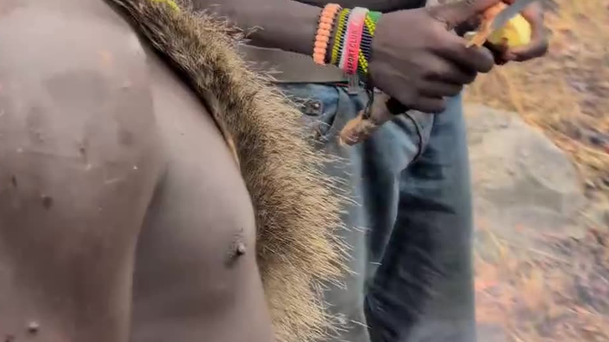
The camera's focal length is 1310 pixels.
the pink wristband camera distance ... 1.173 metres
the orange beaded bracelet at pixel (324, 32) - width ... 0.012 metres
the orange beaded bracelet at pixel (324, 32) z-depth ... 1.177 metres
the pink wristband width estimate ... 0.012 metres
the pink wristband estimated length ... 0.060 metres
depth at the knife at pixel (394, 107) ... 1.178 metres
